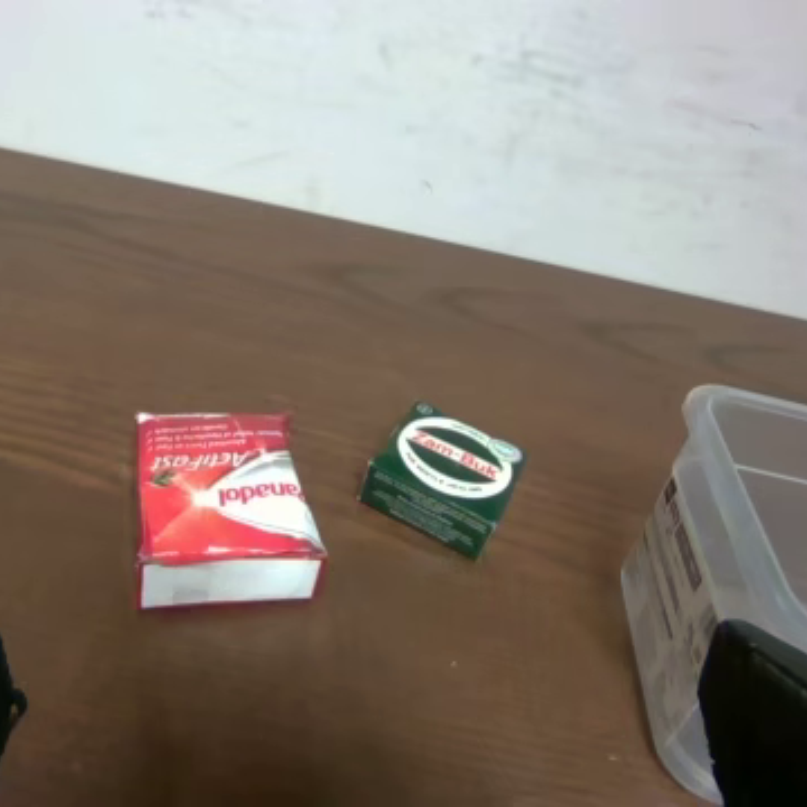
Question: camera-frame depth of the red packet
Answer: About 26.7 centimeters from the camera.

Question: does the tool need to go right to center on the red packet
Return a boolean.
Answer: False

